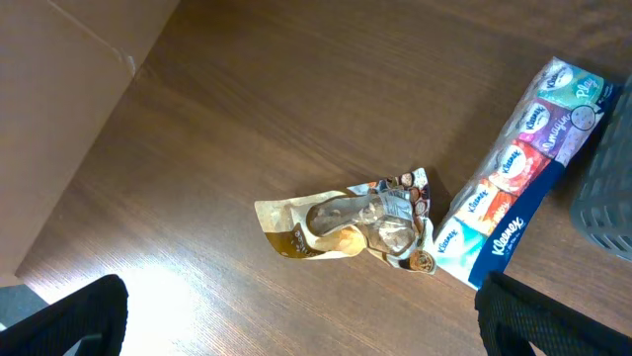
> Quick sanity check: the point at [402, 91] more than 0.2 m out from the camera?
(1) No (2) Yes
2
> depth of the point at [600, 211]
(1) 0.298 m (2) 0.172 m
1
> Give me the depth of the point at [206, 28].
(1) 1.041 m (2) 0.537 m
2
